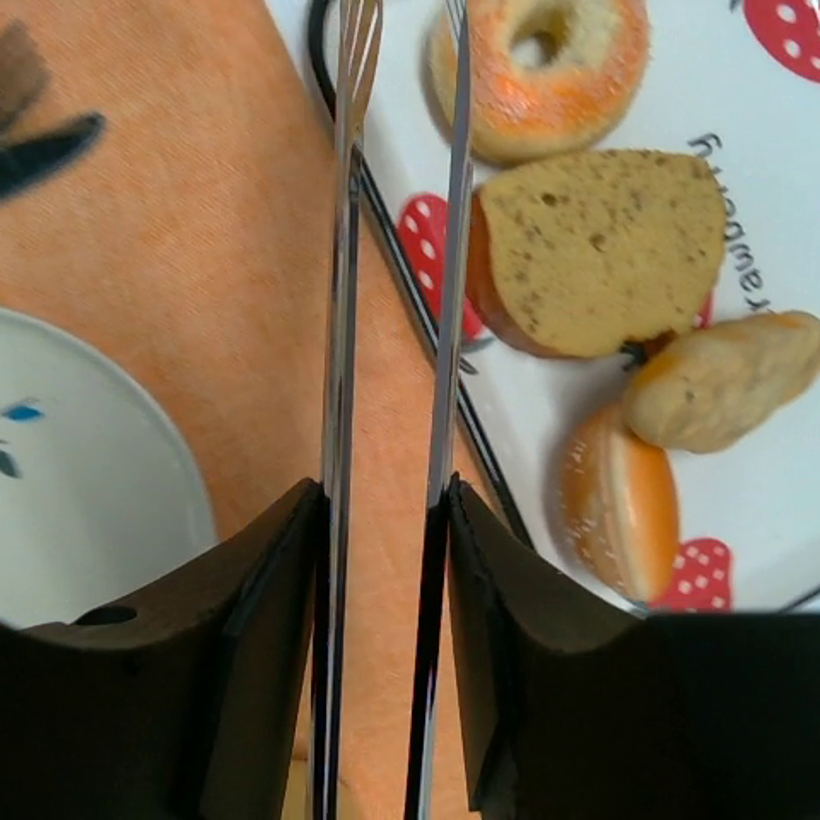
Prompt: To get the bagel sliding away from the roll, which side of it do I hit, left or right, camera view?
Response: right

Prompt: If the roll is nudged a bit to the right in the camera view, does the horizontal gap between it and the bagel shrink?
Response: no

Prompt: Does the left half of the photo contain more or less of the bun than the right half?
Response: less

